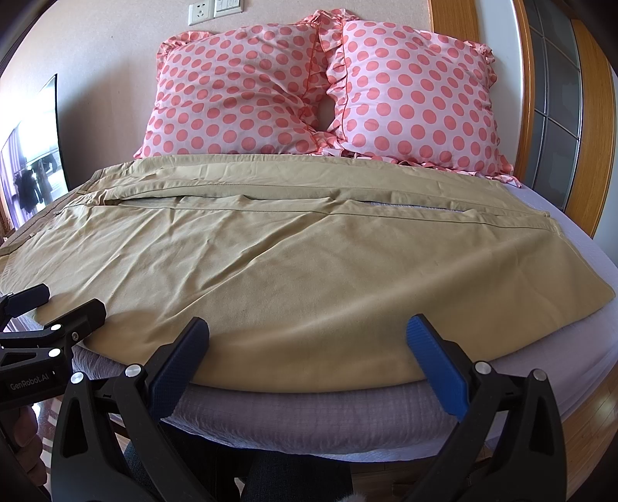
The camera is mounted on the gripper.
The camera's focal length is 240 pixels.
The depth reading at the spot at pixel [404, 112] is 36.0 centimeters.
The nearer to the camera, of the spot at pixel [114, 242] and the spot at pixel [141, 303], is the spot at pixel [141, 303].
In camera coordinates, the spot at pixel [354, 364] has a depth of 9.8 centimeters.
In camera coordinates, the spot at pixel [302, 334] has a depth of 11.1 centimeters.
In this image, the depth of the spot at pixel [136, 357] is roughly 9.1 centimeters.
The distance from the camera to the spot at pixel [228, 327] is 11.6 centimeters.
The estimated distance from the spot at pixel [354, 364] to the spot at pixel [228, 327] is 6.6 centimeters.
